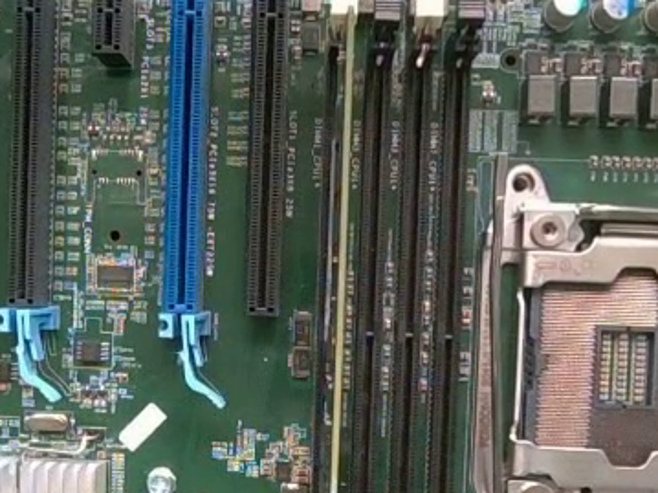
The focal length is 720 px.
depth of the point at (239, 149)

7.6 inches

Please compute the straight-line distance between the point at (39, 259) and the point at (563, 246).

5.4 inches

i need the depth for the point at (39, 259)

7.2 inches

Is the point at (418, 427) more distant from the camera than 4.6 inches? True or false?

true

depth of the point at (563, 246)

7.6 inches

